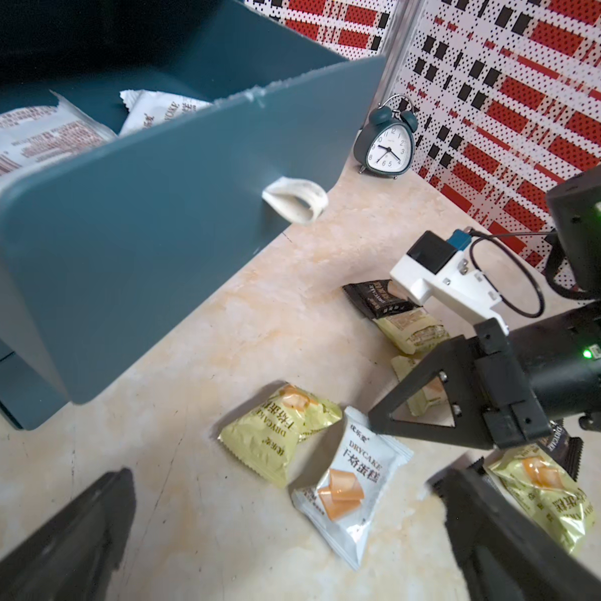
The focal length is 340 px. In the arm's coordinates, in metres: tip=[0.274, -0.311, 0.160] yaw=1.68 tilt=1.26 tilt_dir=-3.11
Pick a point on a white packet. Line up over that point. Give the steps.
White packet: at (339, 504)
Where the gripper would land: (227, 576)
Offset right in the picture ≈ 0.071 m
Offset up in the picture ≈ 0.038 m
Picture right, in the arm's axes = (cos(yaw), sin(yaw)) = (cos(1.68), sin(1.68)) = (-0.109, 0.994)
Picture up, in the arm's axes = (-sin(yaw), cos(yaw)) = (-0.994, -0.109)
Move = offset right × picture right + offset up × picture up = 0.071 × (-0.109, 0.994) + 0.038 × (-0.994, -0.109) = (-0.046, 0.066) m
New position = tip + move = (0.274, -0.311) + (-0.046, 0.066) = (0.228, -0.245) m
Length of the move = √((-0.046)² + 0.066²) = 0.080 m
Lined up already (within 0.02 m)? 0.080 ≥ 0.02, so no
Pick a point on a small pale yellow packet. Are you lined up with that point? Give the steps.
Small pale yellow packet: at (262, 436)
Where the gripper would land: (227, 576)
Offset right in the picture ≈ 0.014 m
Offset up in the picture ≈ 0.071 m
Picture right, in the arm's axes = (cos(yaw), sin(yaw)) = (cos(1.68), sin(1.68)) = (-0.109, 0.994)
Picture up, in the arm's axes = (-sin(yaw), cos(yaw)) = (-0.994, -0.109)
Move = offset right × picture right + offset up × picture up = 0.014 × (-0.109, 0.994) + 0.071 × (-0.994, -0.109) = (-0.072, 0.006) m
New position = tip + move = (0.274, -0.311) + (-0.072, 0.006) = (0.202, -0.305) m
Length of the move = √((-0.072)² + 0.006²) = 0.072 m
Lined up (within 0.02 m)? 0.072 ≥ 0.02, so no
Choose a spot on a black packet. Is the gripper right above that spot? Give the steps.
Black packet: at (369, 295)
Where the gripper would land: (227, 576)
Offset right in the picture ≈ 0.122 m
Offset up in the picture ≈ 0.225 m
Picture right, in the arm's axes = (cos(yaw), sin(yaw)) = (cos(1.68), sin(1.68)) = (-0.109, 0.994)
Picture up, in the arm's axes = (-sin(yaw), cos(yaw)) = (-0.994, -0.109)
Move = offset right × picture right + offset up × picture up = 0.122 × (-0.109, 0.994) + 0.225 × (-0.994, -0.109) = (-0.237, 0.097) m
New position = tip + move = (0.274, -0.311) + (-0.237, 0.097) = (0.037, -0.214) m
Length of the move = √((-0.237)² + 0.097²) = 0.256 m
Lined up (within 0.02 m)? 0.256 ≥ 0.02, so no
